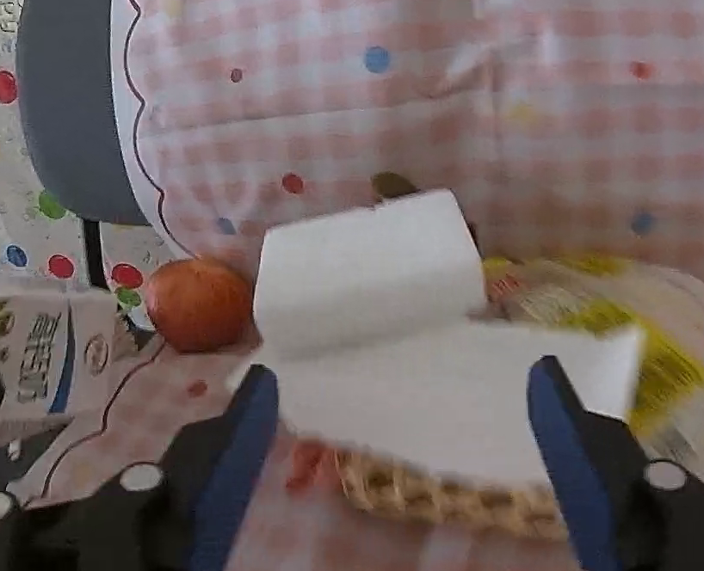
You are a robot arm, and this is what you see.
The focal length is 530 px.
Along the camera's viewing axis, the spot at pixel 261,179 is 34.6 centimeters out.
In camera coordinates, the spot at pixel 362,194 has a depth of 32.0 centimeters.
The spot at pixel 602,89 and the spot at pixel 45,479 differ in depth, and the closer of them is the spot at pixel 602,89.
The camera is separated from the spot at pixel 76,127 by 39.6 centimeters.
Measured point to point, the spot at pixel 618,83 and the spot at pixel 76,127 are 41.2 centimeters apart.
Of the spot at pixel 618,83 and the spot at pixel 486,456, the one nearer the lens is the spot at pixel 486,456.
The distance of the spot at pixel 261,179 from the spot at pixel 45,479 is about 25.3 centimeters.
